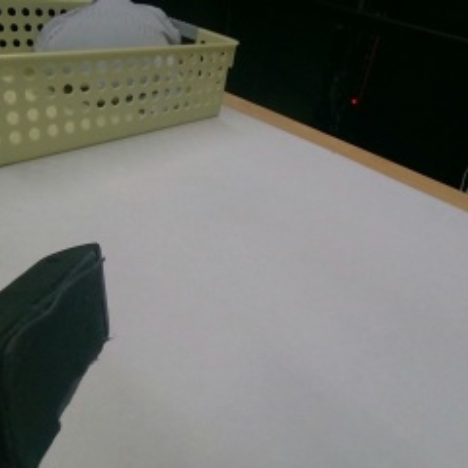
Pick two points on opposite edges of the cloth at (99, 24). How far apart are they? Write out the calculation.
Actual size ≈ 15.3 cm
Edge pixels: (42, 27), (177, 21)
Apparent size = √((177 - 42)² + (27 - 21)²) = 135 px
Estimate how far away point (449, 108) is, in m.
1.655
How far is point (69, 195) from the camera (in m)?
0.303
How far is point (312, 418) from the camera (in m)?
0.191
